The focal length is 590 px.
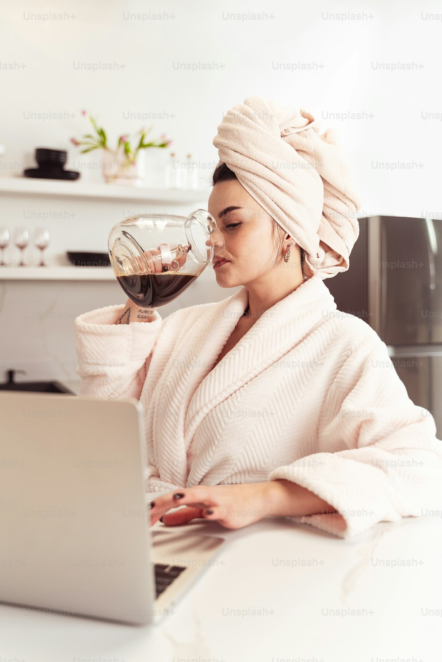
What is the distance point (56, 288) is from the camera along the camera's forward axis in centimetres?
307

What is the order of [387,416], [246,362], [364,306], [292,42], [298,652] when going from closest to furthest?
[298,652] < [387,416] < [246,362] < [364,306] < [292,42]

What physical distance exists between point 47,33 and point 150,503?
2.80 metres

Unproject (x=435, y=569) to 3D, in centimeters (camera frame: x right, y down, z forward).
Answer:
(27, 31, 76)

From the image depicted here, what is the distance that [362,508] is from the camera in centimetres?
86

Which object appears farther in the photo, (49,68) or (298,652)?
(49,68)

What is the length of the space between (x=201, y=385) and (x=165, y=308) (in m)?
2.03

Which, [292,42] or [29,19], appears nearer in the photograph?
[29,19]

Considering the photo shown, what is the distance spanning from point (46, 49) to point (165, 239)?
7.47 ft

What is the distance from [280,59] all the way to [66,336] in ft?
6.54

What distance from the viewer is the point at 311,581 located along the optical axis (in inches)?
28.4

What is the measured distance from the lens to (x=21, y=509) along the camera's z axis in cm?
63

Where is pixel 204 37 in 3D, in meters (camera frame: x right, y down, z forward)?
(-0.09, -1.61, 3.26)

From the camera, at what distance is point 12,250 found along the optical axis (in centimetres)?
293

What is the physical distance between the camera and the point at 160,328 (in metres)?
1.54

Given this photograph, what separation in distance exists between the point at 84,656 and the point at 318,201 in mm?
1092

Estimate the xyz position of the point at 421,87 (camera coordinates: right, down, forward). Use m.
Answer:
(1.22, -1.49, 3.61)

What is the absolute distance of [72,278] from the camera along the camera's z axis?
114 inches

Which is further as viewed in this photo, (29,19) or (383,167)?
(383,167)

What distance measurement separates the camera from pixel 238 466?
1219mm

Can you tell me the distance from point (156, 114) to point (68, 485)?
9.50ft

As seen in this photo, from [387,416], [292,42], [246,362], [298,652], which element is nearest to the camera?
[298,652]

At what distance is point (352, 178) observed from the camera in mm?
1446
